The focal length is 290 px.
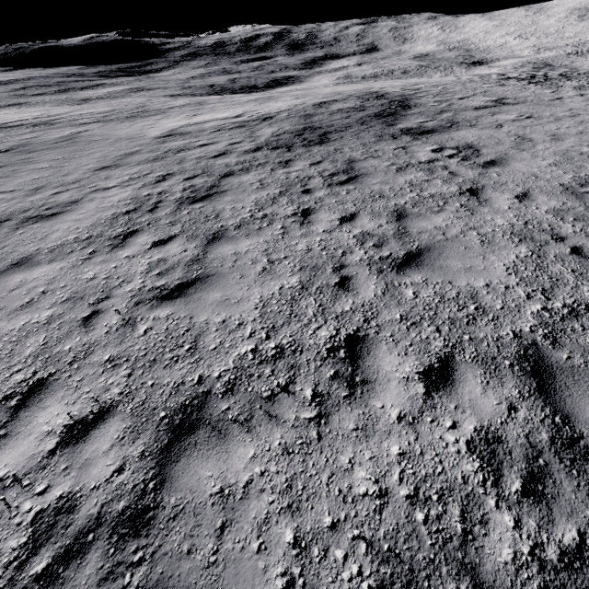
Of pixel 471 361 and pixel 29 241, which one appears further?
pixel 29 241

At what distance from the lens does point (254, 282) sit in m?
5.06

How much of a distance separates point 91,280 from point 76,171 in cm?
815

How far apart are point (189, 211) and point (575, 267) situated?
26.2 feet

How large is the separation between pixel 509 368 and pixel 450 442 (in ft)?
4.24

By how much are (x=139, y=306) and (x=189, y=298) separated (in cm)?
81

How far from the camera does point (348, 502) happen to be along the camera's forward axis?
2.61 m

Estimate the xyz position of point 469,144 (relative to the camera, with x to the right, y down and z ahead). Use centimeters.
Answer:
(599, -511, 1005)

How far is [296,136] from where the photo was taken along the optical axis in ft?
41.7

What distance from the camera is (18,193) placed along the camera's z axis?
9.52 metres

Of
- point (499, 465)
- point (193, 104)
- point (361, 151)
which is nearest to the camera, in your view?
point (499, 465)

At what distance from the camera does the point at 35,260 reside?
621 centimetres

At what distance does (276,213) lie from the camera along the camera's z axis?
706cm

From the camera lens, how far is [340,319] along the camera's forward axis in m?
4.28

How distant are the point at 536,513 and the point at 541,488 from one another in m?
0.24

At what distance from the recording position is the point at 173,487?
9.19 feet

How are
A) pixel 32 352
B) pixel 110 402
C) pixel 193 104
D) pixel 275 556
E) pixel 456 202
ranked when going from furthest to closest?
1. pixel 193 104
2. pixel 456 202
3. pixel 32 352
4. pixel 110 402
5. pixel 275 556

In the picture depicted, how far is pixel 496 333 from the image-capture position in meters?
3.90

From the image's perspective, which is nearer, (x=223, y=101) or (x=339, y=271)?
(x=339, y=271)

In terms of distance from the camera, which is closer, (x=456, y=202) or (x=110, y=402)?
(x=110, y=402)

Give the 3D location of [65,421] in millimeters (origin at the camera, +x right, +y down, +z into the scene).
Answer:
(-2630, 1455, 3387)

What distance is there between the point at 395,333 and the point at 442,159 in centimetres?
764

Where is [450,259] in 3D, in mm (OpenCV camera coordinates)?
(2737, -606, 5168)
